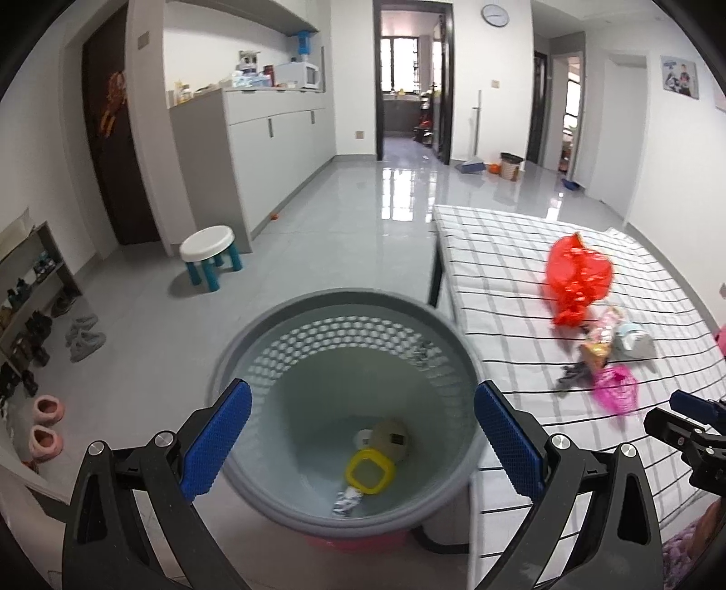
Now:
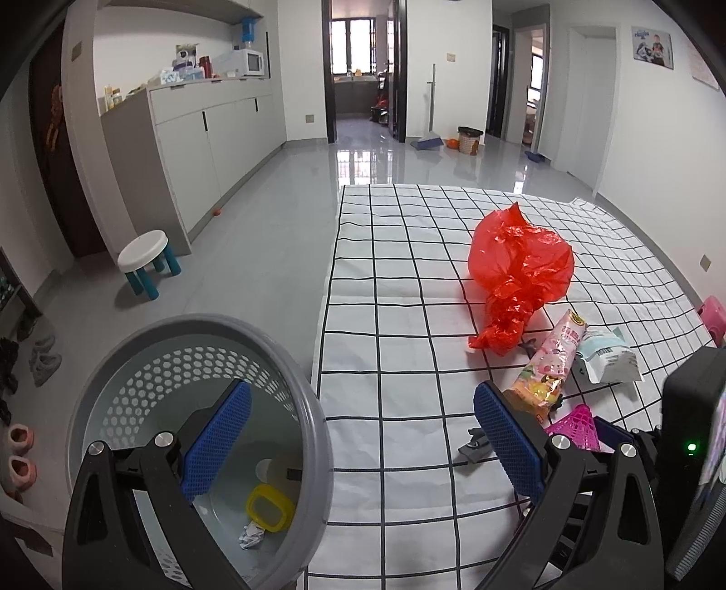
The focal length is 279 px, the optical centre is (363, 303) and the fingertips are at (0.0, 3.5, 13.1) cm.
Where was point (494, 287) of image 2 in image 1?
[565, 286]
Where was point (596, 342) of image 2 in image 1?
[628, 326]
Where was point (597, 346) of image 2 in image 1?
[628, 328]
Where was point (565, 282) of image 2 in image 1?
[607, 286]
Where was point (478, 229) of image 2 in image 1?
[553, 248]
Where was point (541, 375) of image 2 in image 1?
[597, 341]
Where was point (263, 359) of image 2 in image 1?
[425, 323]
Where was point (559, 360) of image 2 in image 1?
[606, 334]
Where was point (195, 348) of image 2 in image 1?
[347, 317]
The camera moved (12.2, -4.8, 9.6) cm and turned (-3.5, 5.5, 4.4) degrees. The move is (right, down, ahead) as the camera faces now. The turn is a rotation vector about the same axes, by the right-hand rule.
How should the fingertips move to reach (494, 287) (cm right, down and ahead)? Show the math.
Same point in image 1: (565, 286)
Lens distortion: too large to triangulate
Estimated depth ≈ 23.6 cm
Right of the camera ≈ 12.0 cm
Down from the camera ≈ -1.4 cm
Offset = (right, down, depth) - fingertips = (12.0, -1.4, 23.6) - (0.0, 3.5, 13.1) = (12.0, -4.9, 10.5) cm
Would closing now pinch that exact spot? no
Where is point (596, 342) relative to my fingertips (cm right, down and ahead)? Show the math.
Same point in image 1: (628, 326)
Lens distortion: too large to triangulate
Estimated depth ≈ 18.9 cm
Right of the camera ≈ 21.7 cm
Down from the camera ≈ 3.6 cm
Offset = (right, down, depth) - fingertips = (21.7, 3.6, 18.9) - (0.0, 3.5, 13.1) = (21.7, 0.1, 5.8) cm
Would closing now pinch that exact spot? no
